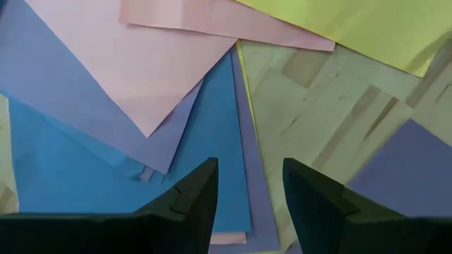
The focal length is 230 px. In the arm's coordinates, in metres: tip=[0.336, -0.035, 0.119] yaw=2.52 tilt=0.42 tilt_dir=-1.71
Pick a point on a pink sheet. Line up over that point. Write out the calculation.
Pink sheet: at (223, 17)
Where the gripper would land: (263, 149)
Gap right in the picture ~ -0.039 m
Gap up in the picture ~ 0.135 m
Picture right, in the arm's axes = (cos(yaw), sin(yaw)) = (cos(2.52), sin(2.52)) = (-0.813, 0.582)
Picture up, in the arm's axes = (-sin(yaw), cos(yaw)) = (-0.582, -0.813)
Move = gap right * picture right + gap up * picture up = -0.039 * (-0.813, 0.582) + 0.135 * (-0.582, -0.813) = (-0.047, -0.132) m
New position = tip + move = (0.336, -0.035) + (-0.047, -0.132) = (0.289, -0.167) m
Distance to move = sqrt((-0.047)**2 + (-0.132)**2) = 0.140 m
Lined up before moving (within 0.02 m)? 0.140 >= 0.02, so no
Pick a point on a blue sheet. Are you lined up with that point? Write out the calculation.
Blue sheet: at (69, 183)
Where the gripper would land: (263, 149)
Gap right in the picture ~ -0.243 m
Gap up in the picture ~ -0.046 m
Picture right, in the arm's axes = (cos(yaw), sin(yaw)) = (cos(2.52), sin(2.52)) = (-0.813, 0.582)
Picture up, in the arm's axes = (-sin(yaw), cos(yaw)) = (-0.582, -0.813)
Move = gap right * picture right + gap up * picture up = -0.243 * (-0.813, 0.582) + (-0.046) * (-0.582, -0.813) = (0.224, -0.104) m
New position = tip + move = (0.336, -0.035) + (0.224, -0.104) = (0.560, -0.139) m
Distance to move = sqrt(0.224**2 + (-0.104)**2) = 0.247 m
Lined up (within 0.02 m)? 0.247 >= 0.02, so no
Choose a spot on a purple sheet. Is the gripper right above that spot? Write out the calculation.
Purple sheet: at (404, 178)
Where the gripper would land: (263, 149)
Gap right in the picture ~ 0.128 m
Gap up in the picture ~ -0.025 m
Picture right, in the arm's axes = (cos(yaw), sin(yaw)) = (cos(2.52), sin(2.52)) = (-0.813, 0.582)
Picture up, in the arm's axes = (-sin(yaw), cos(yaw)) = (-0.582, -0.813)
Move = gap right * picture right + gap up * picture up = 0.128 * (-0.813, 0.582) + (-0.025) * (-0.582, -0.813) = (-0.090, 0.095) m
New position = tip + move = (0.336, -0.035) + (-0.090, 0.095) = (0.246, 0.060) m
Distance to move = sqrt((-0.090)**2 + 0.095**2) = 0.131 m
Lined up (within 0.02 m)? 0.131 >= 0.02, so no
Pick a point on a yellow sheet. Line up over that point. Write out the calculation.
Yellow sheet: at (396, 30)
Where the gripper would land: (263, 149)
Gap right in the picture ~ 0.120 m
Gap up in the picture ~ 0.108 m
Picture right, in the arm's axes = (cos(yaw), sin(yaw)) = (cos(2.52), sin(2.52)) = (-0.813, 0.582)
Picture up, in the arm's axes = (-sin(yaw), cos(yaw)) = (-0.582, -0.813)
Move = gap right * picture right + gap up * picture up = 0.120 * (-0.813, 0.582) + 0.108 * (-0.582, -0.813) = (-0.160, -0.018) m
New position = tip + move = (0.336, -0.035) + (-0.160, -0.018) = (0.176, -0.053) m
Distance to move = sqrt((-0.160)**2 + (-0.018)**2) = 0.161 m
Lined up before moving (within 0.02 m)? 0.161 >= 0.02, so no
